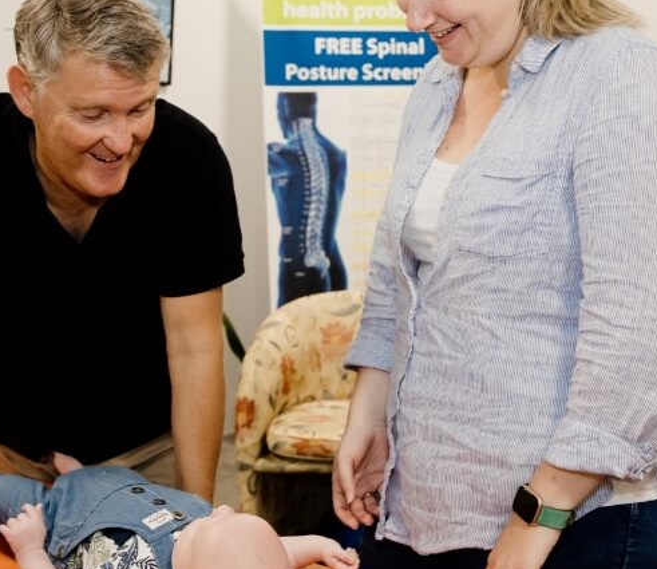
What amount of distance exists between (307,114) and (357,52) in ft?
1.17

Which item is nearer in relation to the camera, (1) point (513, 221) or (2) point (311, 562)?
(1) point (513, 221)

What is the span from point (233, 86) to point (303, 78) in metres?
0.47

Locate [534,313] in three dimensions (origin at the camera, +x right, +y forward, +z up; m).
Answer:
(0.24, 1.25, -0.03)

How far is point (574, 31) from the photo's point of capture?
1275 mm

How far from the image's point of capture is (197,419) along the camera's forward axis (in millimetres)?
1713

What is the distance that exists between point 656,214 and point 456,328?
0.28 metres

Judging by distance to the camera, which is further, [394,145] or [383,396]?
[394,145]

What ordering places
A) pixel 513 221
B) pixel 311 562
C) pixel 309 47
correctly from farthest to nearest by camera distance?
pixel 309 47 > pixel 311 562 > pixel 513 221

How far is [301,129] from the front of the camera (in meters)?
4.48

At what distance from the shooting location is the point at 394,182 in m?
1.46

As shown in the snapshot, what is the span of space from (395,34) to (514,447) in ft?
11.6

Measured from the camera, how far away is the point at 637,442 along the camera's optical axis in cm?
119

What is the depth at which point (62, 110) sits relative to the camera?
143 cm

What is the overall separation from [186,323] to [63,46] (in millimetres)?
492

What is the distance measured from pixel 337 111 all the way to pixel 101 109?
10.4 ft

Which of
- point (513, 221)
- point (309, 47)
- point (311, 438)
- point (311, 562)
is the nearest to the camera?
point (513, 221)

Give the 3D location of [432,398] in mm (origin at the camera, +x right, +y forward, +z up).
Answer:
(132, 1347, -144)

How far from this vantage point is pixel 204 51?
183 inches

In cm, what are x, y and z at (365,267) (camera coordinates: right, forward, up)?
(16, 460, 8)

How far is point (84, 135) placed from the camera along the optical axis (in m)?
1.44

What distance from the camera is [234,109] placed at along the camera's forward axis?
4.84m

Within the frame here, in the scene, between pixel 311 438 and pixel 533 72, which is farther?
pixel 311 438
